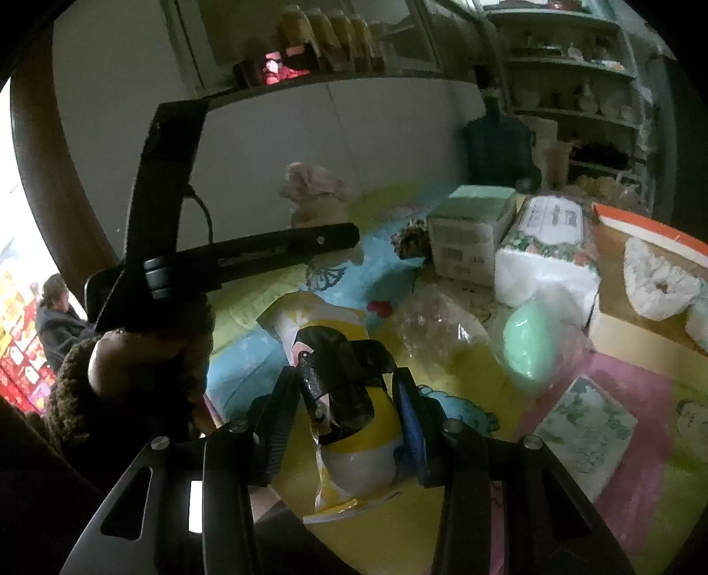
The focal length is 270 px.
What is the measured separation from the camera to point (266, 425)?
3.03 inches

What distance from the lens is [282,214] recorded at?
1.383ft

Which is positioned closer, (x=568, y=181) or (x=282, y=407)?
(x=282, y=407)

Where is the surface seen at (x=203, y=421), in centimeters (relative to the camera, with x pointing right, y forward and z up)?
(-9.9, 15.4, -8.1)

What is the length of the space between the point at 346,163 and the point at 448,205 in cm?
33.2

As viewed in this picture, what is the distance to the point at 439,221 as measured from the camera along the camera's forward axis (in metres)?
0.217

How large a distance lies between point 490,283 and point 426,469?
0.193m

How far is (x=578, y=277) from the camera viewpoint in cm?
13.5

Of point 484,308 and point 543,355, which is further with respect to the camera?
point 484,308

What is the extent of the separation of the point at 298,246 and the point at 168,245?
0.069m

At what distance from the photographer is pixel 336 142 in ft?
1.494

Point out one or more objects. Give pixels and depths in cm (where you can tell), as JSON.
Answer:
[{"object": "leopard cloth", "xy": [410, 239], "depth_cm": 25.7}, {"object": "plastic wrapper", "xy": [349, 411], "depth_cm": 9.3}, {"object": "mat", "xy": [464, 389], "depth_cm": 15.9}, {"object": "crumpled clear bag", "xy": [438, 323]}, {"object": "floral tissue pack", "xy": [549, 239], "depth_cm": 15.7}]

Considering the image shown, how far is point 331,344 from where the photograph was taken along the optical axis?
0.112 meters

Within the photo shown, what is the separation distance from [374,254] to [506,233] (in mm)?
168

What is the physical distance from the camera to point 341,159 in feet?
1.560

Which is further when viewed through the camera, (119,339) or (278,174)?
(278,174)

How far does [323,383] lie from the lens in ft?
0.331

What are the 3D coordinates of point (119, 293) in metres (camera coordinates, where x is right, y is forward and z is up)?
(-0.113, 0.099, 0.005)
